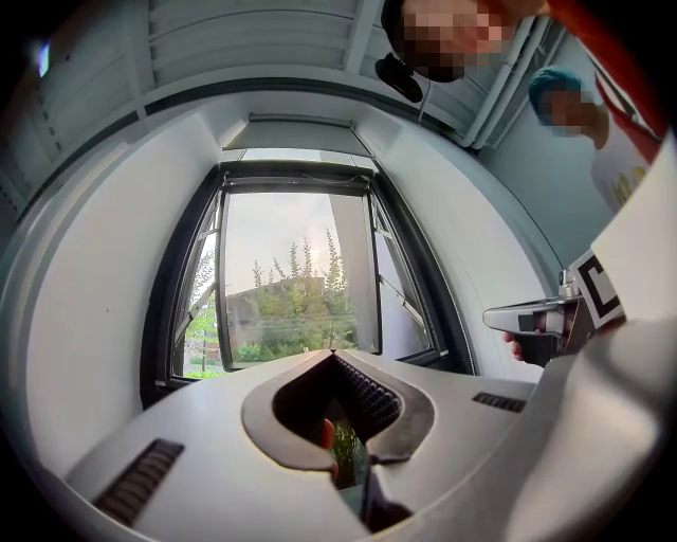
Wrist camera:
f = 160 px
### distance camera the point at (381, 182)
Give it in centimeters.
66.5

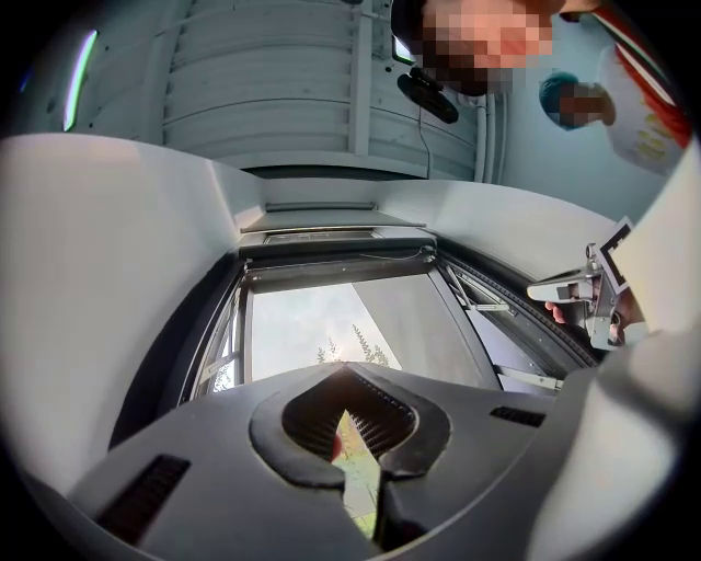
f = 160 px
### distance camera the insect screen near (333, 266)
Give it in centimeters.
49.5

